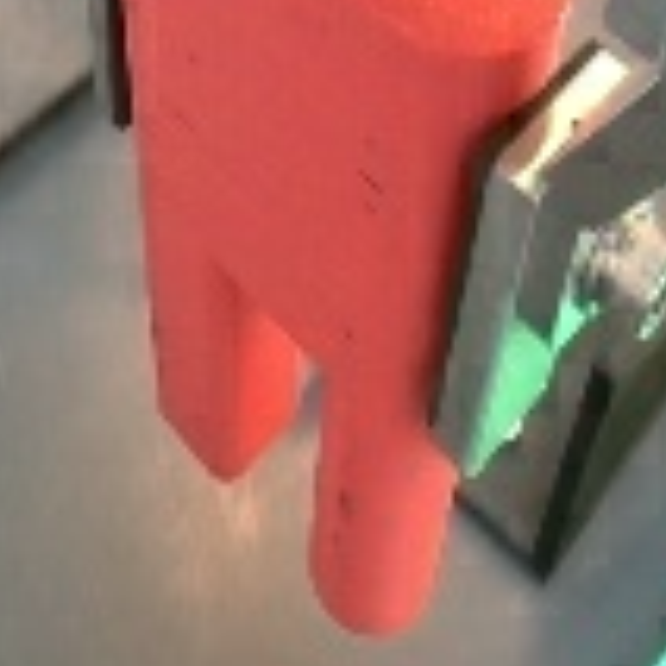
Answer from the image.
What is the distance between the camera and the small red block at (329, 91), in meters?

Maybe 0.124 m.

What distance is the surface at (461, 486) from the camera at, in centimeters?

Approximately 30.4 cm.

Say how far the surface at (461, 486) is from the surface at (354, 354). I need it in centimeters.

About 16.7 cm.

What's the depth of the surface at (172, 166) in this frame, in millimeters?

158 mm from the camera.

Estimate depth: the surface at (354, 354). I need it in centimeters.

Looks like 14.5 cm.

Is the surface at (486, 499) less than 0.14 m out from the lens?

no

